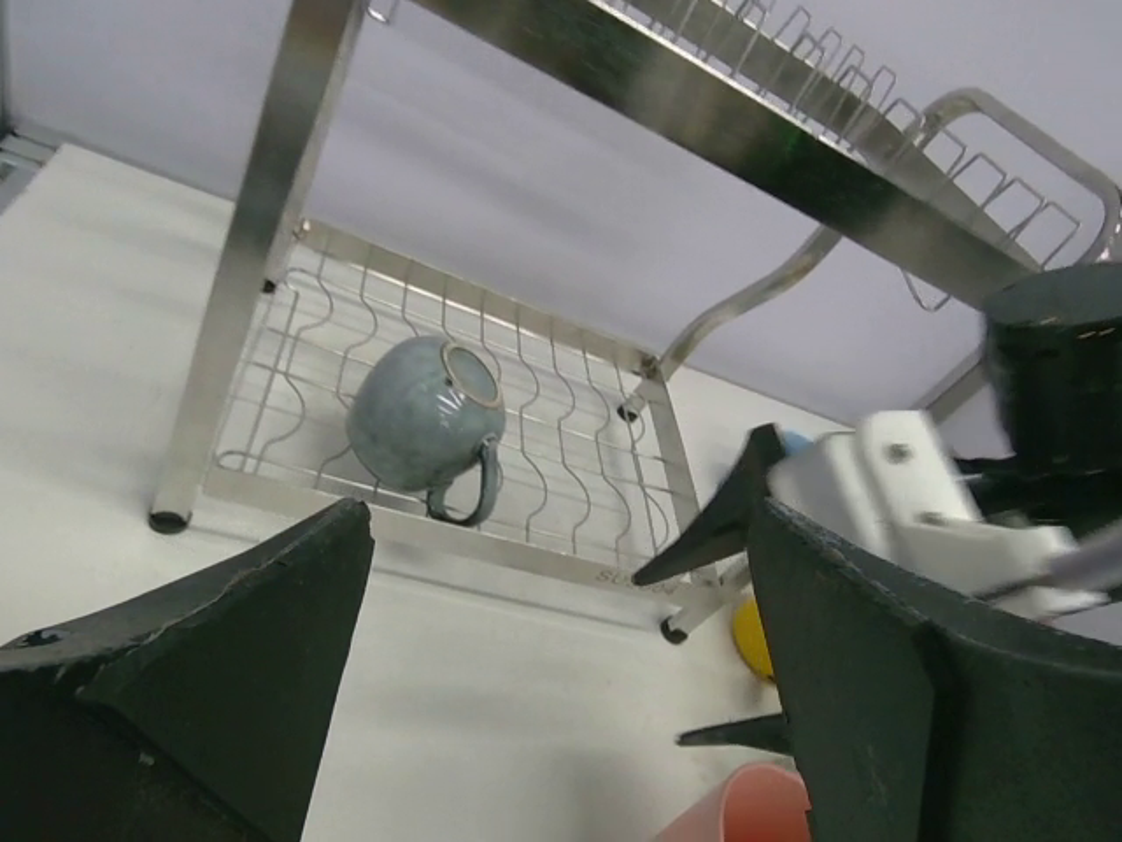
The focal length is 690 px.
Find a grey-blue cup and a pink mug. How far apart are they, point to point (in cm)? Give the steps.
Grey-blue cup: at (426, 416), depth ≈ 42.9 cm
Pink mug: at (761, 806), depth ≈ 37.3 cm
Difference in the image plane ≈ 28.8 cm
Depth difference = 42.9 - 37.3 = 5.6 cm
Straight-line distance = √(difference in the image plane² + depth difference²) = √(28.8² + 5.6²) = 29.3 cm
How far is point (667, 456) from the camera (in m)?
0.638
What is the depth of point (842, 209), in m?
0.311
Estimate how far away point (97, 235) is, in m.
0.558
